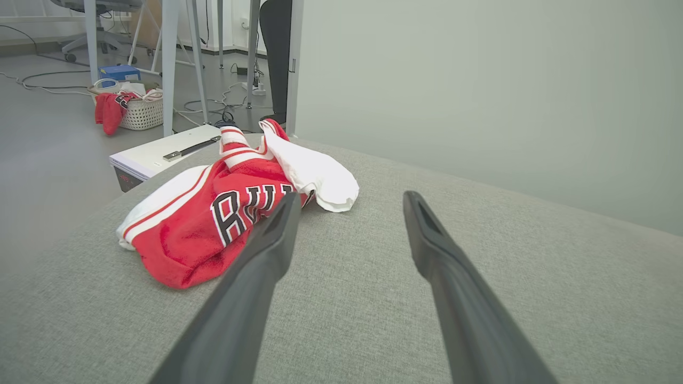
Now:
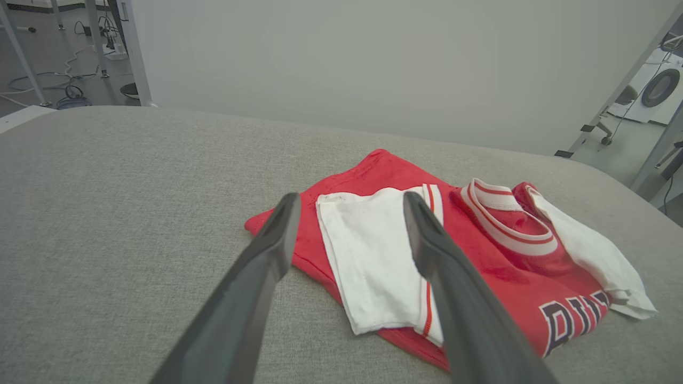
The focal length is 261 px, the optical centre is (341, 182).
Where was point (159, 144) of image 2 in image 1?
hidden
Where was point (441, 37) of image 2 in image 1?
[572, 101]
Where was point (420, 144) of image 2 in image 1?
[544, 204]
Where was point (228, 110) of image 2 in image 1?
[351, 147]
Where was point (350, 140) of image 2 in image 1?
[473, 190]
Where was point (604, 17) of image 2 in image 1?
out of view
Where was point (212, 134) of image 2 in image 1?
[358, 168]
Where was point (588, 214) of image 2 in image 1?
out of view
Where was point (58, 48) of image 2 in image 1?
[218, 82]
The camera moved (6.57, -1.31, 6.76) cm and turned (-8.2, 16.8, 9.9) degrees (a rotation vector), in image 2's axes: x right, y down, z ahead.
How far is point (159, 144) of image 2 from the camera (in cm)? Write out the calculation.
Match in image 1: hidden, so can't triangulate
Depth by eye ≈ 30.1 cm
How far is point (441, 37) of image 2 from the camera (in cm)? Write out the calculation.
Match in image 1: (572, 101)
Lens distortion: too large to triangulate
Depth by eye ≈ 56.4 cm
